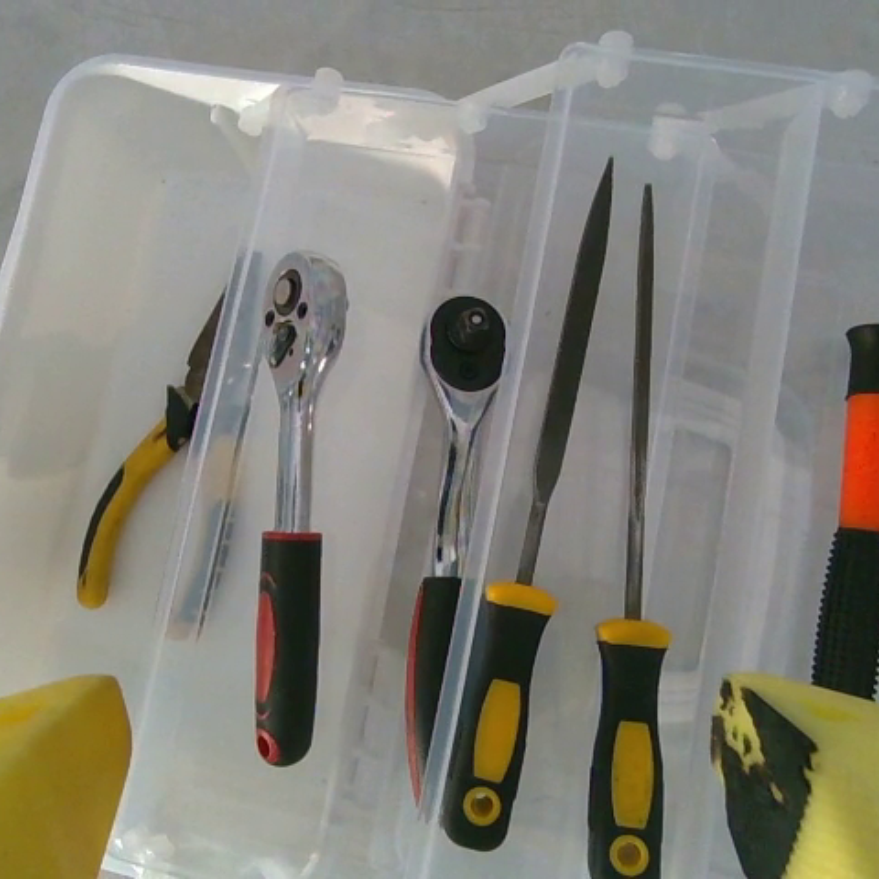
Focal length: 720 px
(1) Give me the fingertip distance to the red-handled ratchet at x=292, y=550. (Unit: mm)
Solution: 120 mm away.
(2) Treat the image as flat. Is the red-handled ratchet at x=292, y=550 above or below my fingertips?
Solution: In the image, the red-handled ratchet at x=292, y=550 is above the fingertips.
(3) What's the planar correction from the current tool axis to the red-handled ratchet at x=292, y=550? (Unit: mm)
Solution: Move 35 mm left and 47 mm down.
